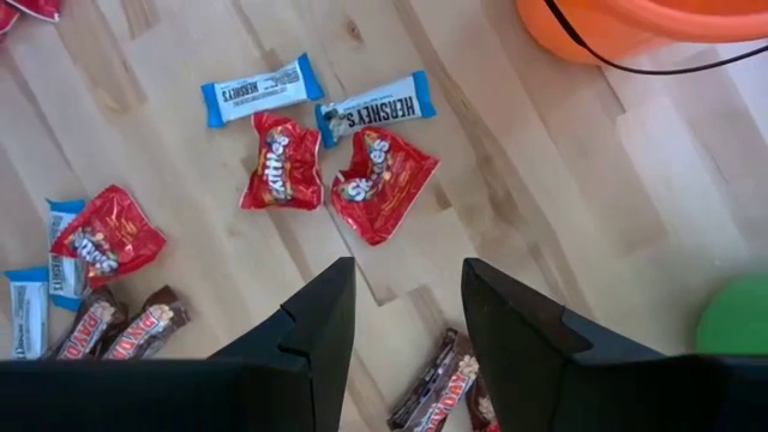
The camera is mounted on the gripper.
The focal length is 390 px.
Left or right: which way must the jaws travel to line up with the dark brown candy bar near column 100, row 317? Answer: Left
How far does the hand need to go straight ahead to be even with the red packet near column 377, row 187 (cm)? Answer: 18.1 centimetres
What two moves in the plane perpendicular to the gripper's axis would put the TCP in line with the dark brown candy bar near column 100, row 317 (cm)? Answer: Left: 23.5 centimetres / down: 12.9 centimetres
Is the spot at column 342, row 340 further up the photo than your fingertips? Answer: No
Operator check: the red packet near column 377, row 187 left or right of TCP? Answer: Left
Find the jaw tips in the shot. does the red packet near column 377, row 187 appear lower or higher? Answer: Higher
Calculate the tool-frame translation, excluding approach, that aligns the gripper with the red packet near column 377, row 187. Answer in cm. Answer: Left: 1.5 centimetres / down: 2.8 centimetres
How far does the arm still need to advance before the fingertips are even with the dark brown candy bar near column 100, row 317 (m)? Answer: 0.162 metres
